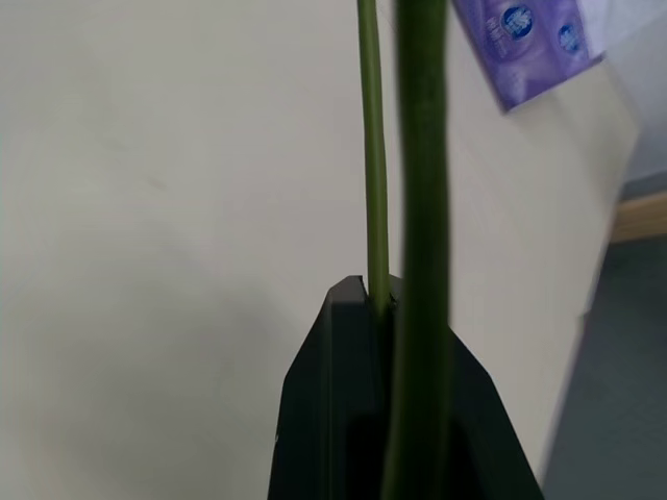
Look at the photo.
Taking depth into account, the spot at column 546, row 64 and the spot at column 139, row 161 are 31.9 cm apart.
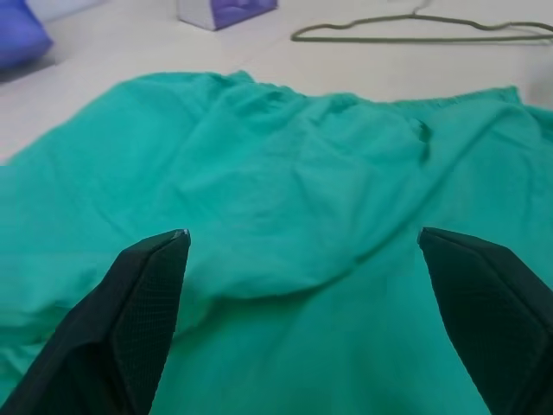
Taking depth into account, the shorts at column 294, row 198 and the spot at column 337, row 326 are 8.0 cm apart.
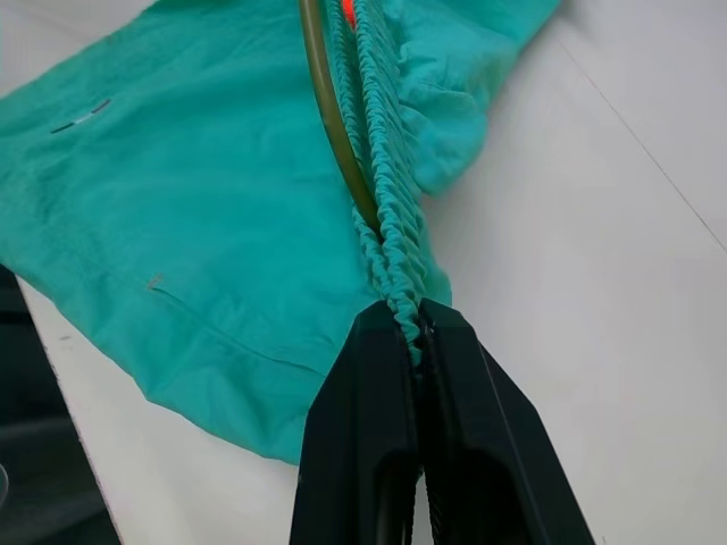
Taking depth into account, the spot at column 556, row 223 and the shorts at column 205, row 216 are 20.0 cm apart.
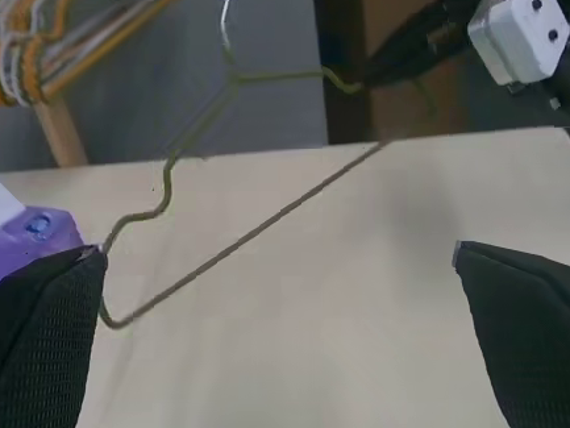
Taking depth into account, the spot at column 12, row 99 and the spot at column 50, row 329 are 50.8 cm apart.
